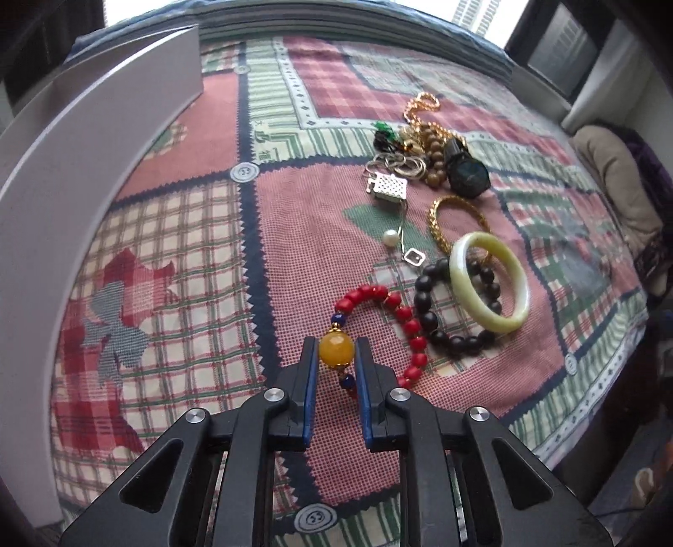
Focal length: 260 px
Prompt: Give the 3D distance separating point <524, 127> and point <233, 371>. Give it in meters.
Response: Around 0.650 meters.

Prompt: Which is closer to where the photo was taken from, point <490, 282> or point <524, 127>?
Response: That's point <490, 282>.

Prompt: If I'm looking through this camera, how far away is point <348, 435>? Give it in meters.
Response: Close to 0.119 meters.

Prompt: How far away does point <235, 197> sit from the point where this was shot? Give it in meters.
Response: The camera is 0.173 meters from point <235, 197>.

